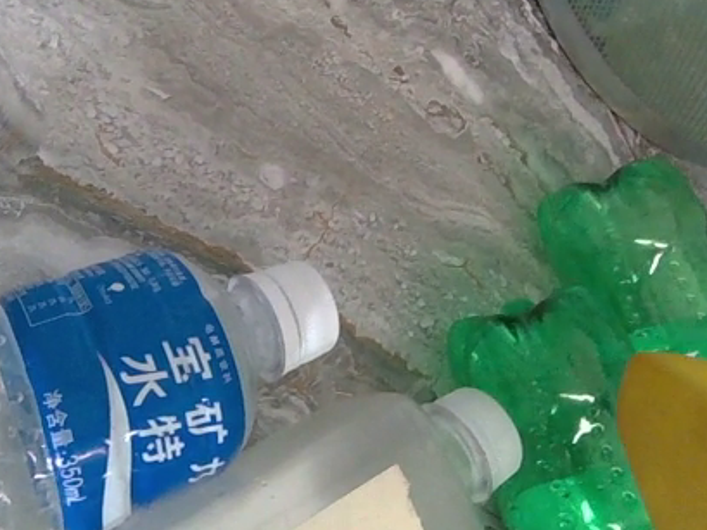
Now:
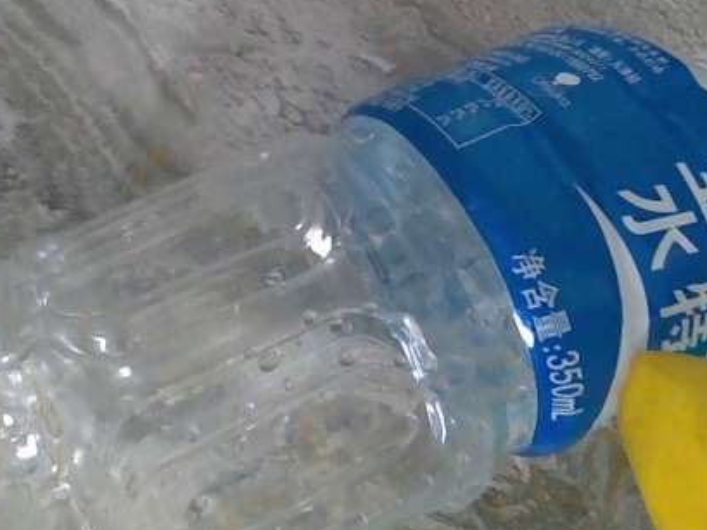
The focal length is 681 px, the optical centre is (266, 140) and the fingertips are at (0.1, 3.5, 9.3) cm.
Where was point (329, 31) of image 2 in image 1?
[128, 73]
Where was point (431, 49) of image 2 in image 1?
[192, 87]
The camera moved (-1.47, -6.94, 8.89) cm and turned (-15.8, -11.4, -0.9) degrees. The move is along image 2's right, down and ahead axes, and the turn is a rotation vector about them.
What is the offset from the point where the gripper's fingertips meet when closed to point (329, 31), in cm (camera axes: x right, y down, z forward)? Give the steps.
In image 1: (128, 73)
Lens distortion: small
Corrected for the turn = (128, 73) rotated by (15.8, 11.4, 0.9) degrees = (264, -125)
Shift in y = -125 - 31 = -156 px
Pixels from centre = -125 - 140 = -265 px
Depth = (focal length · move down - pixels from centre · move ahead) / shift = (681 · (-6.94) - (-265) · 8.89) / (-156) = (-4726.14 - (-2355.85)) / (-156) = -2370.29 / (-156) = 15.2 cm
Right of the camera = (x - centre x) · depth / focal length = (329 - 266) · 15.2 / 681 = 1.4 cm
Down from the camera = (y - centre y) · depth / focal length = (31 - 140) · 15.2 / 681 = -2.4 cm
Offset = (right, down, depth) - fingertips = (1.4, -2.4, 15.2) - (0.1, 3.5, 9.3) = (1.3, -5.9, 5.9) cm
Would the fingertips close on that exact spot? no
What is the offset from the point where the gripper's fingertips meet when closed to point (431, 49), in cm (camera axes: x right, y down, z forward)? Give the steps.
In image 1: (192, 87)
Lens distortion: small
Corrected for the turn = (192, 87) rotated by (15.8, 11.4, 0.9) degrees = (331, -112)
Shift in y = -112 - 49 = -161 px
Pixels from centre = -112 - 140 = -252 px
Depth = (focal length · move down - pixels from centre · move ahead) / shift = (681 · (-6.94) - (-252) · 8.89) / (-161) = (-4726.14 - (-2240.28)) / (-161) = -2485.86 / (-161) = 15.4 cm
Right of the camera = (x - centre x) · depth / focal length = (431 - 266) · 15.4 / 681 = 3.7 cm
Down from the camera = (y - centre y) · depth / focal length = (49 - 140) · 15.4 / 681 = -2.1 cm
Offset = (right, down, depth) - fingertips = (3.7, -2.1, 15.4) - (0.1, 3.5, 9.3) = (3.6, -5.6, 6.1) cm
Would the fingertips close on that exact spot? no
